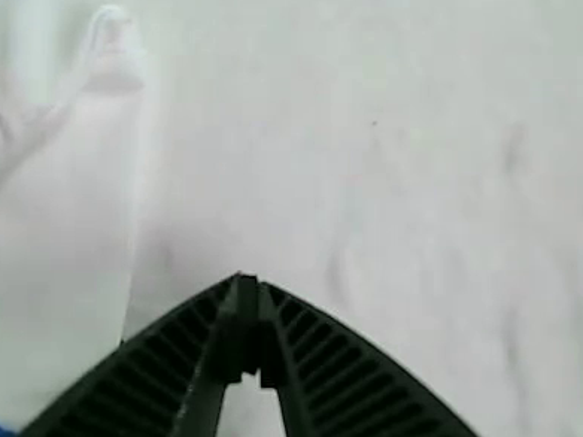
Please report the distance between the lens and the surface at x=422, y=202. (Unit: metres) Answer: 0.155 m
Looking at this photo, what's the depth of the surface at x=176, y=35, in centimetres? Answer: 16.8 cm
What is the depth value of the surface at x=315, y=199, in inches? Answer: 6.2 in
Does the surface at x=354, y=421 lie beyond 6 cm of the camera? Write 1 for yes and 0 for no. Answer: 1
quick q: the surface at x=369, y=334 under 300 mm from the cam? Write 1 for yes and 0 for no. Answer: 1
